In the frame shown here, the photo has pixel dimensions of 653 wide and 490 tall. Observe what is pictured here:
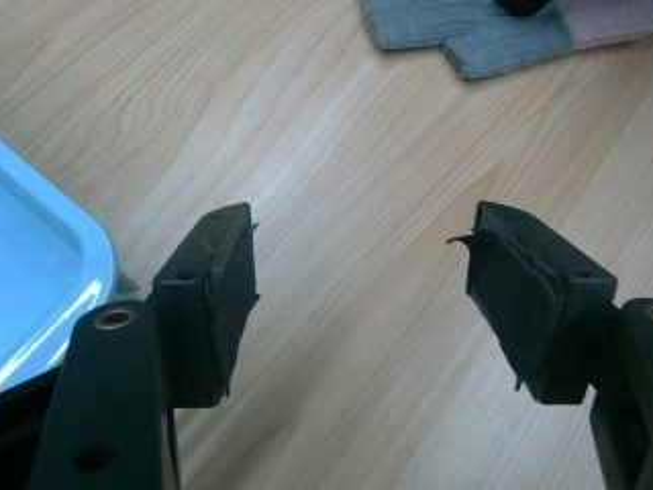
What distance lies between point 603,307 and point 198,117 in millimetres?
200

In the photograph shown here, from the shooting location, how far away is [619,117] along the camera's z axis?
0.738 feet

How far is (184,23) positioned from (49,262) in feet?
0.488

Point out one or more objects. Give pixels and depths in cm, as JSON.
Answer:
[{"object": "glove", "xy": [482, 31], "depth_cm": 23.6}]

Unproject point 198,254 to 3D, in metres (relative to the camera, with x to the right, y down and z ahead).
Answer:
(-0.024, 0.002, 0.085)

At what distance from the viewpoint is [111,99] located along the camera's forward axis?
0.227 meters

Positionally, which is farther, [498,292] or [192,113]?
[192,113]

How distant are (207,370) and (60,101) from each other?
20.9 centimetres

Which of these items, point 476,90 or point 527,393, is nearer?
point 527,393

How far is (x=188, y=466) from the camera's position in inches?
6.29

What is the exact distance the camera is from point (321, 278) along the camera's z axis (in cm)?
18.9

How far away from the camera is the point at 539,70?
237mm

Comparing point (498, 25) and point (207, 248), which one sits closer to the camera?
point (207, 248)

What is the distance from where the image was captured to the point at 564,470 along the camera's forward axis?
0.161 m

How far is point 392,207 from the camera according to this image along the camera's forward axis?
0.203m

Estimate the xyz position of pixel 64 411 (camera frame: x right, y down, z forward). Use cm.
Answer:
(-3.3, 2.1, 5.6)

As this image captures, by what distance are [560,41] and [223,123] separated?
0.183 m

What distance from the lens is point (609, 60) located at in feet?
0.789
